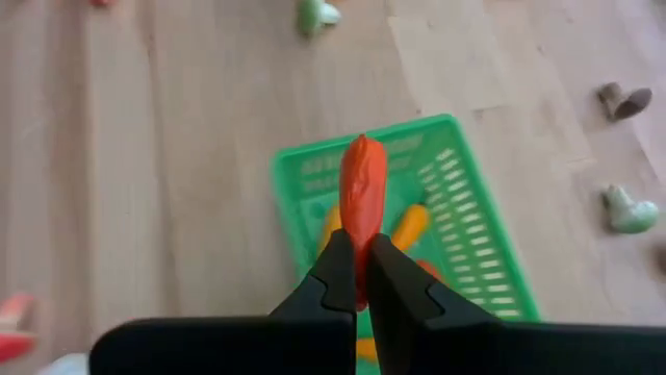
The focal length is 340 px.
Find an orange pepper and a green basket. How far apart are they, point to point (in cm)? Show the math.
Orange pepper: pixel (364, 171), depth ~ 10.7 cm
Green basket: pixel (463, 245), depth ~ 21.2 cm
Difference across the image ~ 8.2 cm
Depth difference = 21.2 - 10.7 = 10.5 cm
Total distance = sqrt(difference across the image**2 + depth difference**2) = sqrt(8.2**2 + 10.5**2) = 13.3 cm
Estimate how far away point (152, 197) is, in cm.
22.0
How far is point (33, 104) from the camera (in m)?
0.228
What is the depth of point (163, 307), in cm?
20.2
